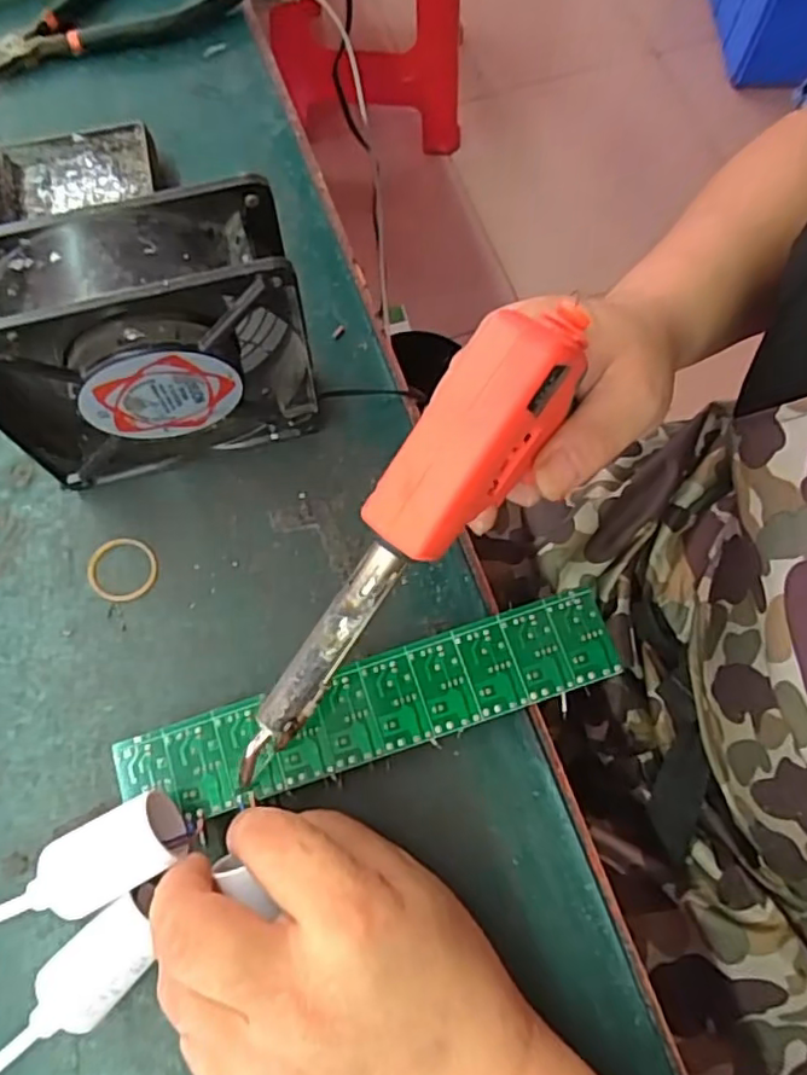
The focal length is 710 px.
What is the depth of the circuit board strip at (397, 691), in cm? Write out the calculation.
Opposite edges: (122, 797), (605, 630)
True size across the view ≈ 20.6 cm
Apparent size = √((605 - 122)² + (797 - 630)²) = 511 px
Distance = focal length × true size / apparent size = 710 × 20.6 / 511 = 28.6 cm
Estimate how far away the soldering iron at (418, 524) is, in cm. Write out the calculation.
Opposite edges: (585, 311), (239, 783)
True size across the view ≈ 19.8 cm
Apparent size = √((585 - 239)² + (783 - 311)²) = 585 px
Distance = focal length × true size / apparent size = 710 × 19.8 / 585 = 24.0 cm
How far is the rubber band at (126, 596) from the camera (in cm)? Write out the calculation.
Opposite edges: (86, 571), (159, 571)
True size across the view ≈ 3.3 cm
Apparent size = 159 - 86 = 73 px
Distance = focal length × true size / apparent size = 710 × 3.3 / 73 = 32.1 cm
